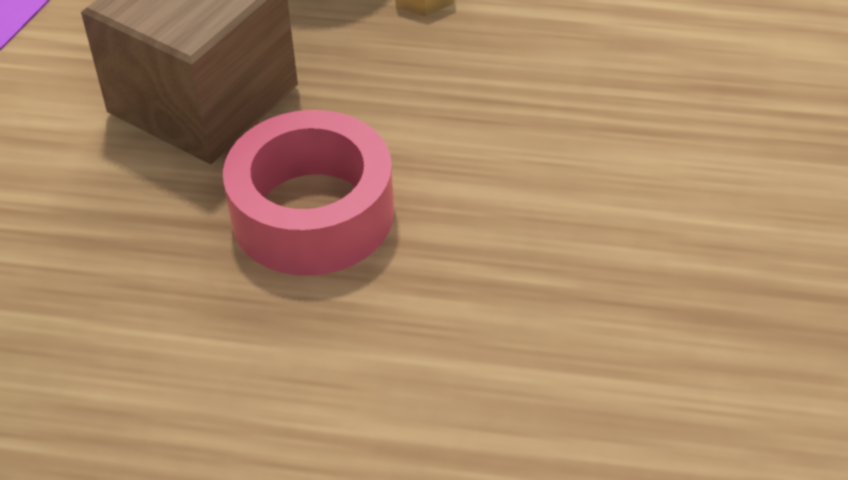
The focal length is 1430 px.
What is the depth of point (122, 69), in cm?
42.2
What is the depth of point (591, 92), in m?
0.447
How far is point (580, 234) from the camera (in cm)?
40.7
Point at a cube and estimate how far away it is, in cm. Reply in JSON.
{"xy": [192, 66], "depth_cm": 39.9}
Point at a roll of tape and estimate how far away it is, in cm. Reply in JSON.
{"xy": [303, 155], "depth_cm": 42.0}
